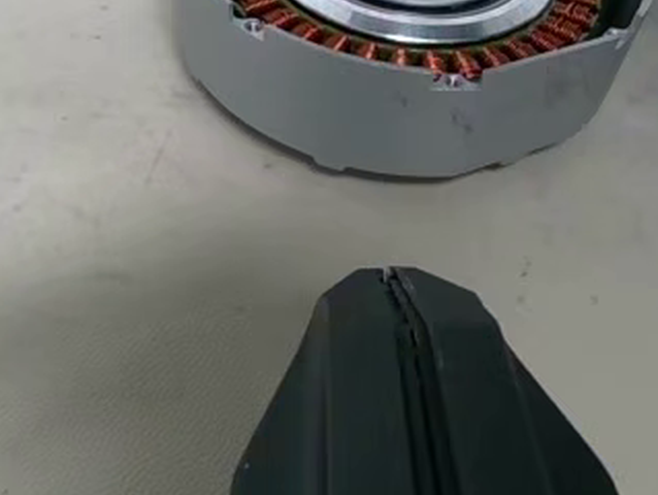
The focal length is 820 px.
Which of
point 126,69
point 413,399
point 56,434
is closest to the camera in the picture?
point 413,399

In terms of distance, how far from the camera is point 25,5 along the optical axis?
0.172 metres

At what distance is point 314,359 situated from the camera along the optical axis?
8.2 centimetres

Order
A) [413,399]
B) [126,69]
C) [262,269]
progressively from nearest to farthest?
[413,399] → [262,269] → [126,69]

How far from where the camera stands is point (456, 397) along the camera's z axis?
0.225 feet

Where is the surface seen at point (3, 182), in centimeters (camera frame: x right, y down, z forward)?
(-5.7, -1.1, 14.1)

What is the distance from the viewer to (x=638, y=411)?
0.123 m

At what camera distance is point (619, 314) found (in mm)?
135

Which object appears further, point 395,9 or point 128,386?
point 395,9

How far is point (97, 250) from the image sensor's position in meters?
0.133

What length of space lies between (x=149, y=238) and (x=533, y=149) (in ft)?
0.226

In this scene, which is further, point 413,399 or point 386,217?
point 386,217

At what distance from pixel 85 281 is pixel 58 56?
0.189 feet

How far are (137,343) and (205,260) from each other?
1.9 centimetres

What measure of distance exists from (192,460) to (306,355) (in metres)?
0.034

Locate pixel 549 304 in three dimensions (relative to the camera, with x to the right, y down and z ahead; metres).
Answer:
(0.036, 0.009, 0.135)

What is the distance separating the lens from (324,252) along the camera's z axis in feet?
0.451

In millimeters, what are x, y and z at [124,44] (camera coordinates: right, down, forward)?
(-42, -42, 167)

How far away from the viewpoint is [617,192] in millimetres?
153

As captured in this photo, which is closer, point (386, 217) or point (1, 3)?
point (386, 217)

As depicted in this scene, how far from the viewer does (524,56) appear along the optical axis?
141mm

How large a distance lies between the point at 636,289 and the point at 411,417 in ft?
0.276
